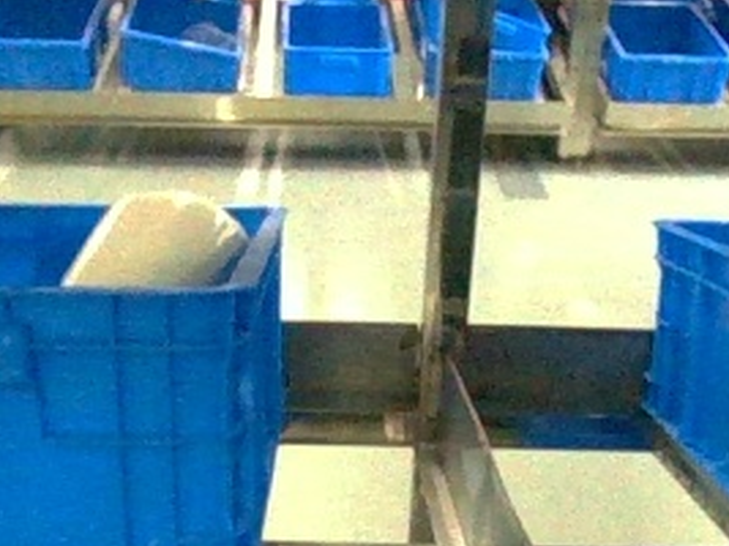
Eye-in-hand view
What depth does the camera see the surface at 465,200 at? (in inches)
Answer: 36.1in
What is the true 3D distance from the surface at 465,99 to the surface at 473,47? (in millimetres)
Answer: 39mm
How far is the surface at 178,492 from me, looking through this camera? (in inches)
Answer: 22.4in
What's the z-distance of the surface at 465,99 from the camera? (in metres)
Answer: 0.896m
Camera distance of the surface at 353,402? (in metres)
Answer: 0.991m
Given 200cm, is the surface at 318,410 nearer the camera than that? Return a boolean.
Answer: true
